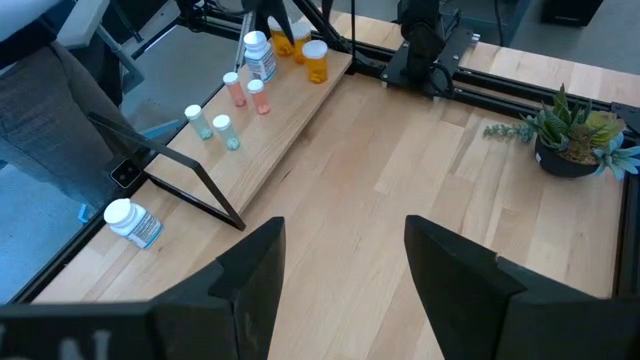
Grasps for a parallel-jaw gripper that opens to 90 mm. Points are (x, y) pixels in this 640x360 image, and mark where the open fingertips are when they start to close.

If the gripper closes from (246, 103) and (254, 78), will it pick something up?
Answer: No

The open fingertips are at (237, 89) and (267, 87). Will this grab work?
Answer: No

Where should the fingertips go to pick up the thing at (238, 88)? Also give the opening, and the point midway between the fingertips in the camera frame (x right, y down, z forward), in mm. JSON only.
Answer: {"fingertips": [[224, 94], [247, 86]], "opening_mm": 45, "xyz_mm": [-149, -154, 578]}

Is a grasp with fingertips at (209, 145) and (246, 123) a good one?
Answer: Yes

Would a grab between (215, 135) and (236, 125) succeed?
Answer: Yes

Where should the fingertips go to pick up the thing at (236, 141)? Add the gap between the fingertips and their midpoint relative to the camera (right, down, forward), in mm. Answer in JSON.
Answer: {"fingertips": [[214, 139], [240, 127]], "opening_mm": 46, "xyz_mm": [-148, -70, 522]}

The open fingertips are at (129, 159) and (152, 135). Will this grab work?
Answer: Yes

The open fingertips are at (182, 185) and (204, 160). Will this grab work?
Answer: No

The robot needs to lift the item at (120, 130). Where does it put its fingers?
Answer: [[146, 172], [151, 132]]

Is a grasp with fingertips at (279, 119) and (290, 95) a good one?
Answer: No

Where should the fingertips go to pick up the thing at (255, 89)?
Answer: [[246, 102], [272, 94]]

